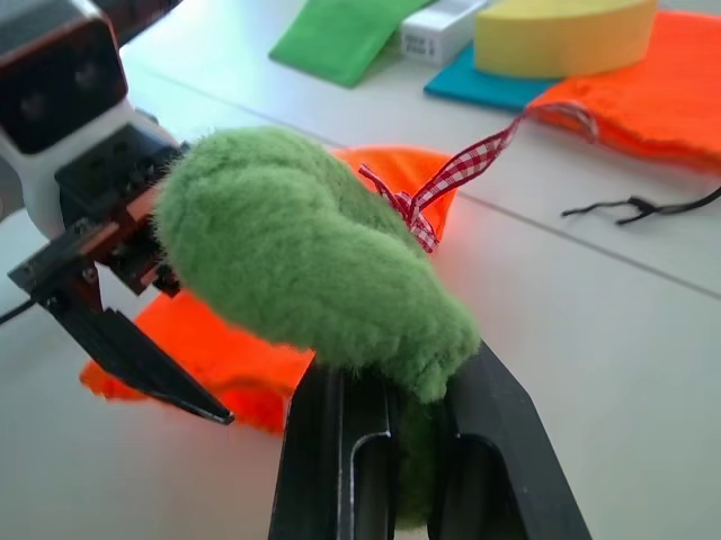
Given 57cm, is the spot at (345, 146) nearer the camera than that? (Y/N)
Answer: Y
